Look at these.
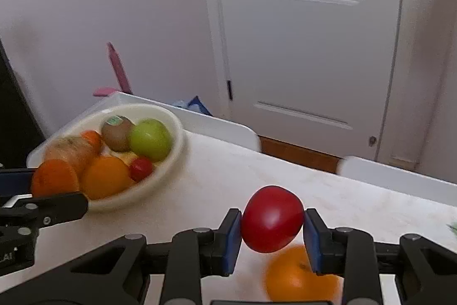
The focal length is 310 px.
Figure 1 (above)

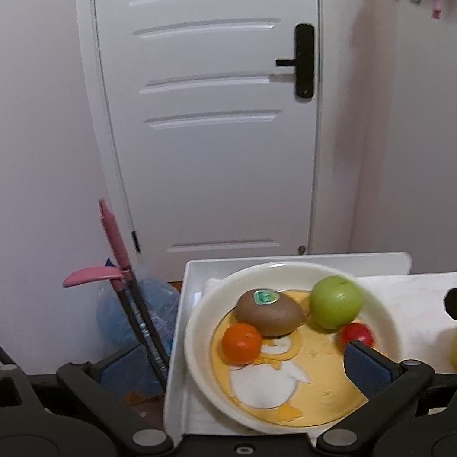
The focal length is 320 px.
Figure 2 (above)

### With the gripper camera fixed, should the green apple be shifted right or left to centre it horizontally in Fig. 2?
left

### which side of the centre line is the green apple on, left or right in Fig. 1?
left

